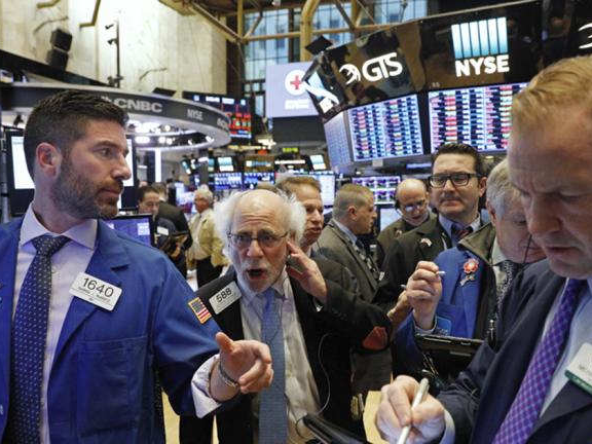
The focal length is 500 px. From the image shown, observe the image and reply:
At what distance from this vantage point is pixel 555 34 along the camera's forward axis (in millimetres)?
4885

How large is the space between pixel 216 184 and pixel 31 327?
448 inches

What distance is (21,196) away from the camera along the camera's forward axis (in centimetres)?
277

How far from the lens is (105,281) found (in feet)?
4.92

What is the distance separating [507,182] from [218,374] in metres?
1.15

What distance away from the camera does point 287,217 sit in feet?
6.75

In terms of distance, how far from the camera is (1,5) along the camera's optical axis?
11.2 metres

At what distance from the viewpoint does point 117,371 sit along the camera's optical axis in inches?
56.2

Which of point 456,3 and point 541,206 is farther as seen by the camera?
point 456,3

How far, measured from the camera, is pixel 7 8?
11.4 meters

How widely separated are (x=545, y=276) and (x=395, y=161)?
19.1 feet

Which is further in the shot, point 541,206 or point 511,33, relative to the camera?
point 511,33

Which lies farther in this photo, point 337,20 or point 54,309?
point 337,20

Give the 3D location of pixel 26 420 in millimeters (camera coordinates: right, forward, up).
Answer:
(-747, 1414, -551)

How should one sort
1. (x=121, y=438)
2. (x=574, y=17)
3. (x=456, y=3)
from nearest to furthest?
1. (x=121, y=438)
2. (x=574, y=17)
3. (x=456, y=3)

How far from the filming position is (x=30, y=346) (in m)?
1.44

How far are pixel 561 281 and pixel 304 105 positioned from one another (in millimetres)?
12568

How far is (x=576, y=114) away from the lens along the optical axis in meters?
0.83

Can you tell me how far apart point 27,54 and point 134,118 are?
15.2ft

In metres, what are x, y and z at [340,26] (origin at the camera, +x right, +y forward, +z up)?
(1.85, 20.81, 8.10)

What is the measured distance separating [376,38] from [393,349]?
438 cm

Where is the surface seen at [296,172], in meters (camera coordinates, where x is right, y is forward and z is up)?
(0.01, 11.11, 1.10)

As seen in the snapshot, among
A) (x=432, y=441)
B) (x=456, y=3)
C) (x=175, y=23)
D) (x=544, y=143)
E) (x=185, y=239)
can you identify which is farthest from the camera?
(x=175, y=23)
